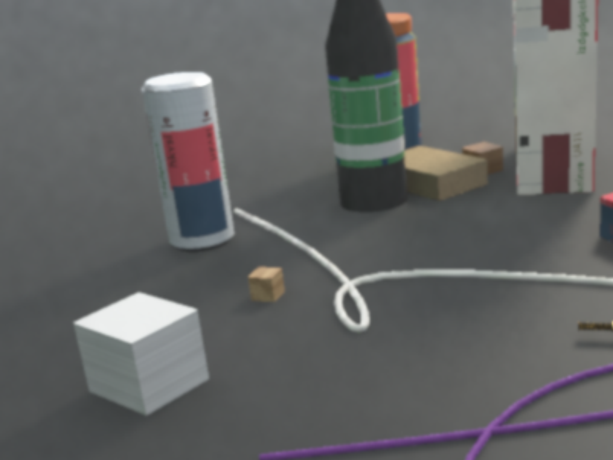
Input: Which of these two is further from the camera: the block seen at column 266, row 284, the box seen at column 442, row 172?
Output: the box
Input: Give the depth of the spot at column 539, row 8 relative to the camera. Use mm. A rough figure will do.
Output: 723 mm
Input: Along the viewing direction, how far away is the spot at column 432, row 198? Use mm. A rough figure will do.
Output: 791 mm
